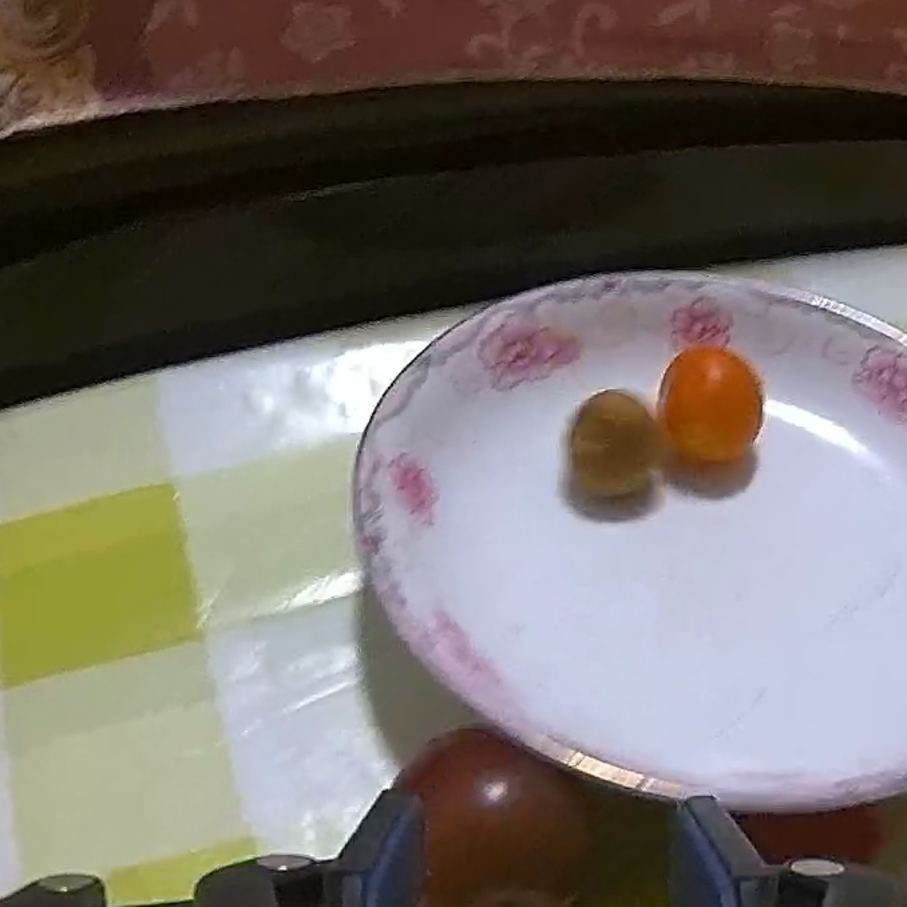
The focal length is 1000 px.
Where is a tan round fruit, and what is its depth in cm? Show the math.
Location: (614, 443)
Edges: (616, 389), (616, 498)
Apparent size = 498 - 389 = 109 px
Real size ~ 2.9 cm
Depth = focal length * real size / apparent size = 1000 * 2.9 / 109 = 26.6 cm
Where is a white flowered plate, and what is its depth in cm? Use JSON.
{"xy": [805, 674], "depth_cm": 23.7}
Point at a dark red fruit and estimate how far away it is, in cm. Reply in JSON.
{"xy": [503, 835], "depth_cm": 18.0}
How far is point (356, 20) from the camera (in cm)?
25.7
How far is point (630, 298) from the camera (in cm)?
29.4
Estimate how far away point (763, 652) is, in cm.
24.1
